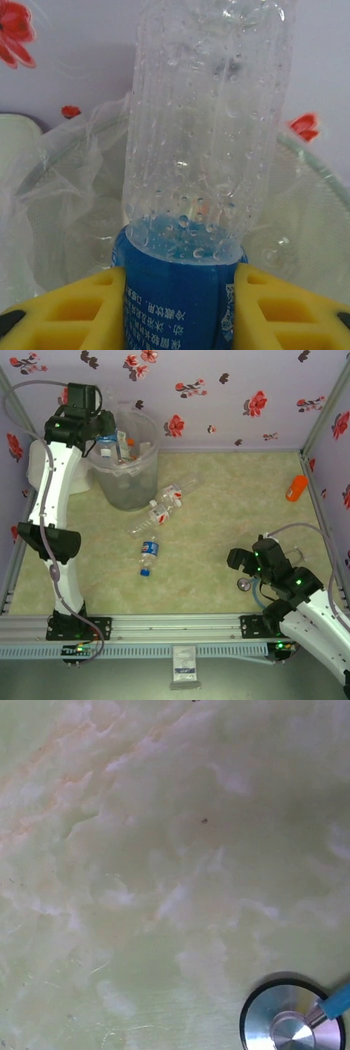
Operator: Is the stethoscope at <293, 1036> beyond where the jaws end up after a 63mm advance along their pointing direction?
Robot: No
Operator: Is the stethoscope at <293, 1036> left or right of the robot hand?
Robot: Right
Operator: vertical offset, wrist-cam image, gripper line to the stethoscope at <293, 1036>
Report lengths in millimeters.
Robot: 85mm down
